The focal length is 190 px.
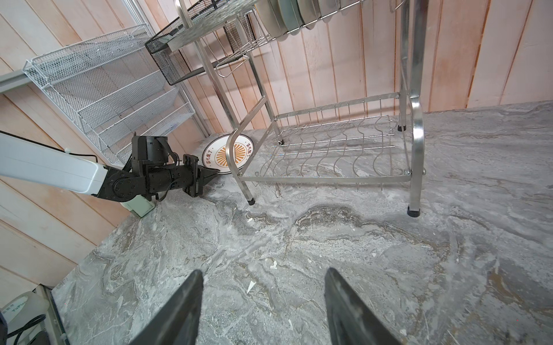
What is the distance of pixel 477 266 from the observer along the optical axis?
23.2 cm

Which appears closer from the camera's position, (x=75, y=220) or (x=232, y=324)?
(x=232, y=324)

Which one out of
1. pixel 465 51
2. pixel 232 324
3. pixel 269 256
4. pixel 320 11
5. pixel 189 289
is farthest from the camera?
pixel 465 51

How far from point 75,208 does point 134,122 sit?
12.30 inches

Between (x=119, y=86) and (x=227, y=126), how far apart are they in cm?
40.7

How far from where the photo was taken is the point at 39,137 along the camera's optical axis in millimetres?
544

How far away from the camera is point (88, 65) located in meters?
0.548

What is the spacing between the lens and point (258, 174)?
539 millimetres

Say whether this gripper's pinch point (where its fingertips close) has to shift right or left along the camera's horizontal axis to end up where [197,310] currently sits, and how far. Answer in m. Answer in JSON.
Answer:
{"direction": "left", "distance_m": 0.022}

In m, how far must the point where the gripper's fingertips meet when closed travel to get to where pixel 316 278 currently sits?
0.236

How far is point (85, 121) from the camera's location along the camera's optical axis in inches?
20.89

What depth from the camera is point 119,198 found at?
1.262ft

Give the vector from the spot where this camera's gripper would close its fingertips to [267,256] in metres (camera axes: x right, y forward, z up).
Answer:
(0.009, 0.251, -0.097)

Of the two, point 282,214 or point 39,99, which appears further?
point 39,99

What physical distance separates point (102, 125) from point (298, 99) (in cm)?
60.0

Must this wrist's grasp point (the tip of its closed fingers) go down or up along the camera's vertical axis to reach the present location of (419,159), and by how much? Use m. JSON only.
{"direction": "up", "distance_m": 0.063}

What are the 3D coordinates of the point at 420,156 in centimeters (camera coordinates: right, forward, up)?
(20.1, 24.5, 1.5)

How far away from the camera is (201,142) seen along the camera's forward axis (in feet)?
2.999

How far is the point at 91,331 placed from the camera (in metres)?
0.370

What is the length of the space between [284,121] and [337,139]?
9.76 inches

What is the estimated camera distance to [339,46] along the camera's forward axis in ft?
1.634

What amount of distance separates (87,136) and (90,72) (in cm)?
19.4

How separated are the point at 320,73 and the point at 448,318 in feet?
1.770

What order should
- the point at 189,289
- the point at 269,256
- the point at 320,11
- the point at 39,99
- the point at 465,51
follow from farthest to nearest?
the point at 39,99 → the point at 465,51 → the point at 269,256 → the point at 320,11 → the point at 189,289

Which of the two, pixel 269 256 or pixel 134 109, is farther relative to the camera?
pixel 134 109

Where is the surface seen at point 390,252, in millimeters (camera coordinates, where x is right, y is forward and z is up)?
(185, 277, -113)

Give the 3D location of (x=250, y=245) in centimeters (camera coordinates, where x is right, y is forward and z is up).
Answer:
(-2.5, 37.9, -14.0)
